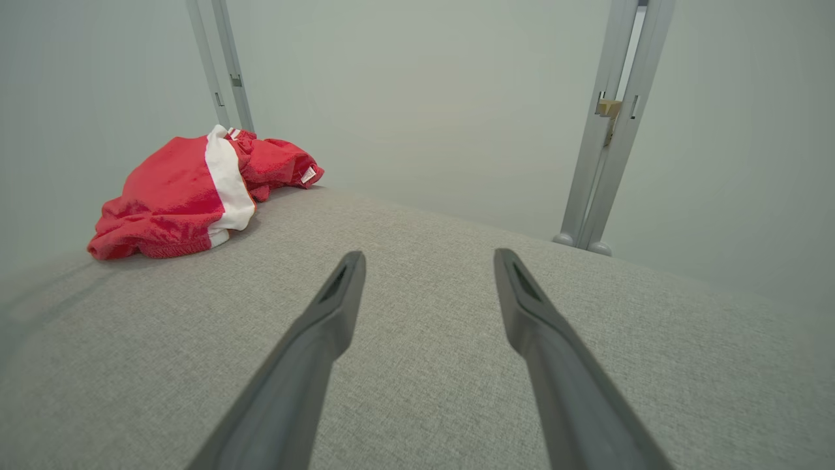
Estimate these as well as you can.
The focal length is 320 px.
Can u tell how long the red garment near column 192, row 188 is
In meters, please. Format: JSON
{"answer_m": 0.281}
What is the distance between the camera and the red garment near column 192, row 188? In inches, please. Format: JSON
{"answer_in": 13.8}
